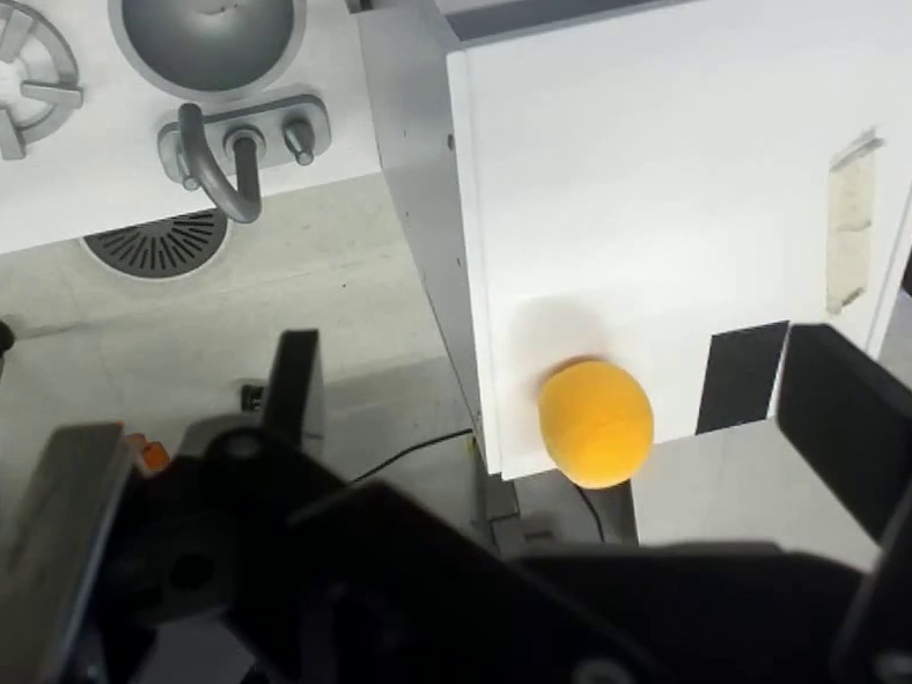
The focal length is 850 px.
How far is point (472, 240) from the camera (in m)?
0.430
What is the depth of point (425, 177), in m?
0.511
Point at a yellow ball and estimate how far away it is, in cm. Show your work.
Location: (595, 425)
Endpoints: (594, 359), (594, 488)
Size in the image = 488 − 359 = 129 px
Physical size ≈ 7.2 cm
Depth = focal length × physical size / size in the image = 850 × 7.2 / 129 = 47.4 cm
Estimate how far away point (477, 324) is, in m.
0.466
